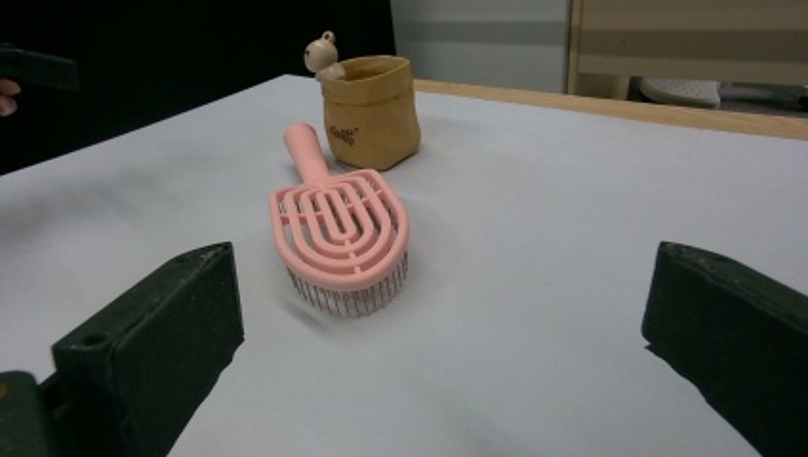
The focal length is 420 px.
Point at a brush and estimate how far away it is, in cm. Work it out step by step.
Location: (340, 235)
Endpoints: (271, 219), (406, 219)
Size in pixels = 406 − 271 = 135 px
True size ≈ 7.6 cm
Depth = focal length × true size / size in pixels = 420 × 7.6 / 135 = 23.6 cm
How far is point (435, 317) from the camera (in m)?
0.208
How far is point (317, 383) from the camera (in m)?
0.186
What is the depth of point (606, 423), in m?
0.152
